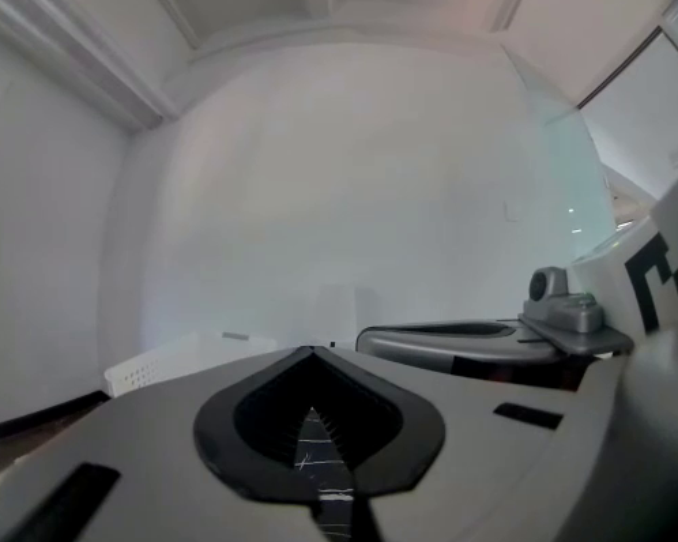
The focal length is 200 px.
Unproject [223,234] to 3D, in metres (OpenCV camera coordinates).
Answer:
(-0.509, -0.153, 0.811)

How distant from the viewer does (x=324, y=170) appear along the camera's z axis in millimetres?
807

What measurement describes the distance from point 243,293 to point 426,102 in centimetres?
126.8

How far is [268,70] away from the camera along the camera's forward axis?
2.677 feet

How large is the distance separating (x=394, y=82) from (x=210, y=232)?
1.207 meters

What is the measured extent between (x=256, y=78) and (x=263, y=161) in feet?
2.025

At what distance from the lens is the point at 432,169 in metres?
0.804

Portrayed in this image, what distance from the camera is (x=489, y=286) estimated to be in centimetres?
80.0

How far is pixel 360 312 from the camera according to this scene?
0.801 metres

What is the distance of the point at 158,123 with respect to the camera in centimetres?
81.8

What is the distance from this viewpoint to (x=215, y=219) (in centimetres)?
81.3

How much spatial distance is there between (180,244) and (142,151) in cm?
79.4

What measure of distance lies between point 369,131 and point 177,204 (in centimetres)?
101.7

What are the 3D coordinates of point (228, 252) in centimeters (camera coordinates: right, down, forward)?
(-48.1, -7.3, 81.1)

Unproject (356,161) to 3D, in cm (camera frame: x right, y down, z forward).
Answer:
(8.3, -46.6, 80.6)

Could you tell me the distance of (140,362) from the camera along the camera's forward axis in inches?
11.60

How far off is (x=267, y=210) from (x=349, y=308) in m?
0.526

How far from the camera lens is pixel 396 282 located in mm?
801
